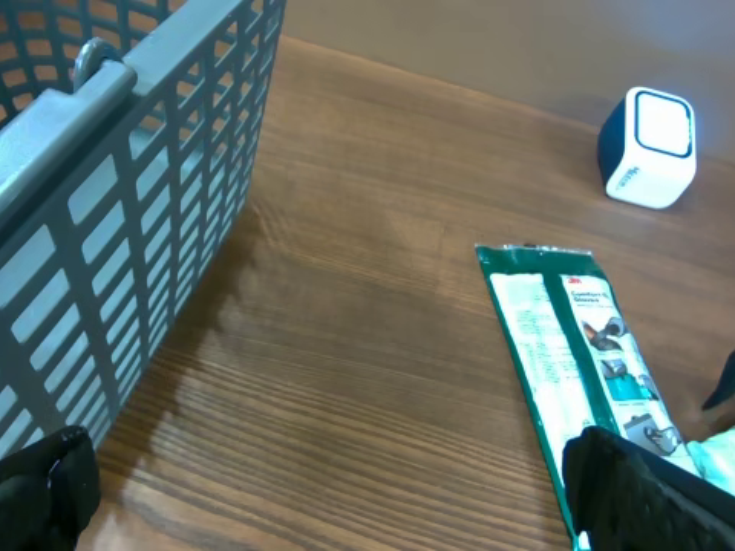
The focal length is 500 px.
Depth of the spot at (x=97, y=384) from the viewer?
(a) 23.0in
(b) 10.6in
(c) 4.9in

b

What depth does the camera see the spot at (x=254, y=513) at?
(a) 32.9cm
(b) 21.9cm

a

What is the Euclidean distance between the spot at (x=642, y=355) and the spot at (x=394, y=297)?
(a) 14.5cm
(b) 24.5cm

b

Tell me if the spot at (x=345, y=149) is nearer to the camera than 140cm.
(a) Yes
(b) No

a

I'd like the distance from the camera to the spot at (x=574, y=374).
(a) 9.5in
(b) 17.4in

b

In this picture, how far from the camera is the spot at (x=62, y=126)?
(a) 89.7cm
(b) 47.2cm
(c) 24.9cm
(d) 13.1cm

d

